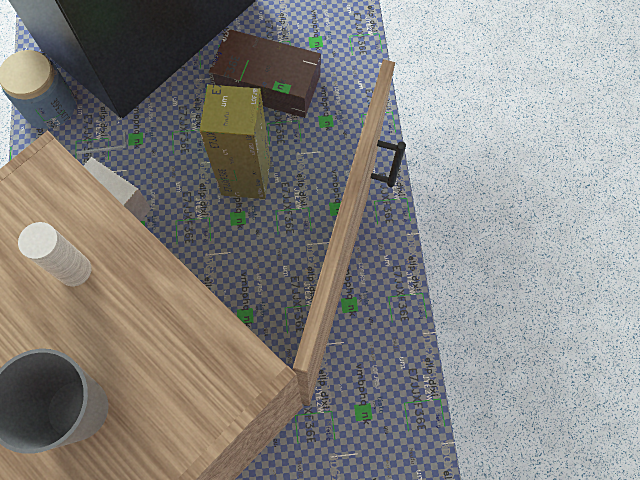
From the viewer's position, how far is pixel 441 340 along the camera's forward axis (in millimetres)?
1658

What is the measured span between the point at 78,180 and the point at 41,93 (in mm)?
421

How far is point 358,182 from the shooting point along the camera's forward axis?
2.120 feet

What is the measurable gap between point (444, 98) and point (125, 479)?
156.9 centimetres

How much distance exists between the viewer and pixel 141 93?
3.513 ft

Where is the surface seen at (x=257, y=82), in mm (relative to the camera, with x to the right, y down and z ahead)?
(-100, -252, 1030)

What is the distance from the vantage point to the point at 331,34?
1136 millimetres

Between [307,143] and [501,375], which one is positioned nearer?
[307,143]

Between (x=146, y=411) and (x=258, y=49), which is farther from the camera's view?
(x=258, y=49)

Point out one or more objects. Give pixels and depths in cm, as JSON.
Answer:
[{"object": "box", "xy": [268, 70], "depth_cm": 103.8}, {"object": "cup", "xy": [47, 402], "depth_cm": 56.4}]

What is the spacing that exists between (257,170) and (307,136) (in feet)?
0.56

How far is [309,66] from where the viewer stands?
104.1cm

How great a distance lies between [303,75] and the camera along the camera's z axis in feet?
3.40

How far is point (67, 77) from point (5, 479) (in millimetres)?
749

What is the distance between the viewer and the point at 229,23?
1.14 metres

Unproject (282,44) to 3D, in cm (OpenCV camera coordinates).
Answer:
(-6.1, -32.0, 105.4)

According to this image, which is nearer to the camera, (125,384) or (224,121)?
(125,384)

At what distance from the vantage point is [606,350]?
1653 mm
